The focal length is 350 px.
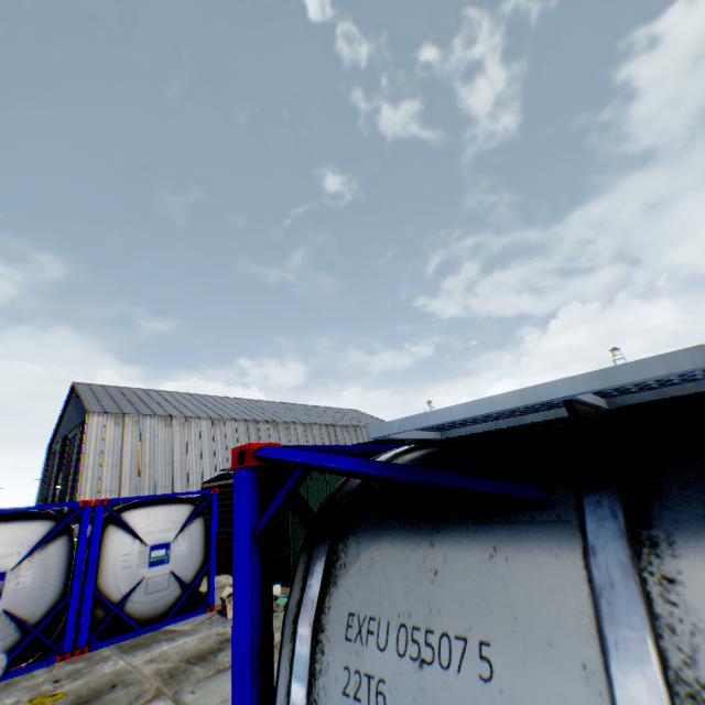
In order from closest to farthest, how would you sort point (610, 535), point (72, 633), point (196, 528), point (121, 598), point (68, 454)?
1. point (610, 535)
2. point (72, 633)
3. point (121, 598)
4. point (196, 528)
5. point (68, 454)

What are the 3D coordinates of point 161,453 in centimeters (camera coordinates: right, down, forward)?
(-1874, 988, 3456)

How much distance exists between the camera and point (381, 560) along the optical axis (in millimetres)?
1587

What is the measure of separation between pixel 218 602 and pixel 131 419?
3008 centimetres

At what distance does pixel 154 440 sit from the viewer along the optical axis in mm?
34781

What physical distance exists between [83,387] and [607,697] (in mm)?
50278

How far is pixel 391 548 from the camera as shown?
5.21 ft

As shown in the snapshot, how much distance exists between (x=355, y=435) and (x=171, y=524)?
46.8m

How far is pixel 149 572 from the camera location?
862 cm

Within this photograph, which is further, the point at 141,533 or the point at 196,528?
the point at 196,528

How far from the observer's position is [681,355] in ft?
3.15

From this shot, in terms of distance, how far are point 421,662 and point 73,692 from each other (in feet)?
26.4

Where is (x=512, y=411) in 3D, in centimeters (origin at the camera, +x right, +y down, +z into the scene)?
(73, 27, 161)

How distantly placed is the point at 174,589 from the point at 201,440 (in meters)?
31.4

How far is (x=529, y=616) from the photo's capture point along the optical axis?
1111mm

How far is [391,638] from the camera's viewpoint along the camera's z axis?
1.37 meters

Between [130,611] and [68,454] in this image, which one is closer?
[130,611]

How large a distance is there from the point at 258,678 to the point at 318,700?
45 cm

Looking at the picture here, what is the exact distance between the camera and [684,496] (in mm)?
1054

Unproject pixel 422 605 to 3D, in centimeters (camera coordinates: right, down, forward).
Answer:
(27, 97, 136)

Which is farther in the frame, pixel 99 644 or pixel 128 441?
pixel 128 441

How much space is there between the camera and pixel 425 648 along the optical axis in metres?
1.27

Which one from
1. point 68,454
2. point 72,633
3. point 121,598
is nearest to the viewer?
point 72,633
